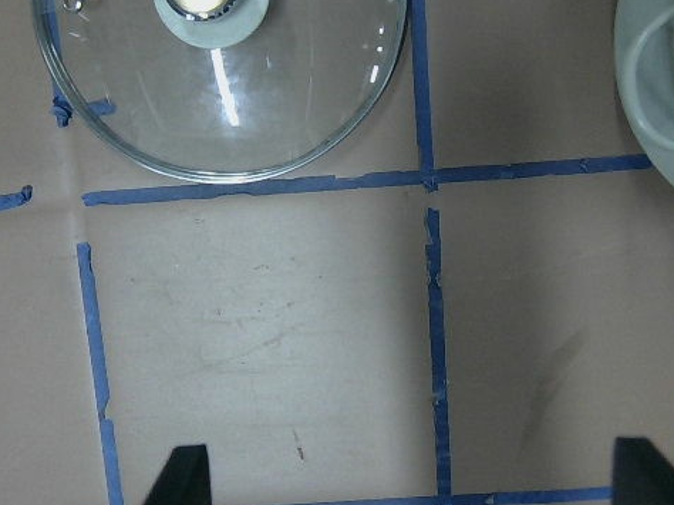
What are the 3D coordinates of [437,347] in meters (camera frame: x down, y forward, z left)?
(0.067, 0.464, -0.070)

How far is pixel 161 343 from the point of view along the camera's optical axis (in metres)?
0.47

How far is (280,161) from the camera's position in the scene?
0.44 m

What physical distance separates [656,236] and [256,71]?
0.29 metres

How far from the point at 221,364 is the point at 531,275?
22.6cm

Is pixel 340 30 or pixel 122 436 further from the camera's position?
pixel 122 436

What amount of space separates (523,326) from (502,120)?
0.471ft

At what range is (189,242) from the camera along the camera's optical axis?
0.46 m

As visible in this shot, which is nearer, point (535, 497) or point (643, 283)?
point (643, 283)

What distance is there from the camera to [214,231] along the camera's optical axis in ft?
1.49

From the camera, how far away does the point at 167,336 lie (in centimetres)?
47.0

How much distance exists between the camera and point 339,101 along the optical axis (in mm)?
431

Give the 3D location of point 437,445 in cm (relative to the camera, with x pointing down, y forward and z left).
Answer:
(13.9, 47.9, -7.2)

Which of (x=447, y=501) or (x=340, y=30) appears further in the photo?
(x=447, y=501)

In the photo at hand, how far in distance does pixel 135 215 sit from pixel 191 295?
66mm

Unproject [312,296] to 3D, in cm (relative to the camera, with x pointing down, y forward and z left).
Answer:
(3.0, 46.0, 1.7)

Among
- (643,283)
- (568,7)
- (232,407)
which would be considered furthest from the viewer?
(232,407)

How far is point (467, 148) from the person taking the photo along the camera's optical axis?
434 mm

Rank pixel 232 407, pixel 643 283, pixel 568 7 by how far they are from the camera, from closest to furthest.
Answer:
pixel 568 7 → pixel 643 283 → pixel 232 407

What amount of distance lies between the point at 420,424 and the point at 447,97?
23.1 cm

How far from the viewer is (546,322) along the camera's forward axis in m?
0.46

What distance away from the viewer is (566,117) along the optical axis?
42.7cm

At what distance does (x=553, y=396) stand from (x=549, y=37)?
0.810 ft
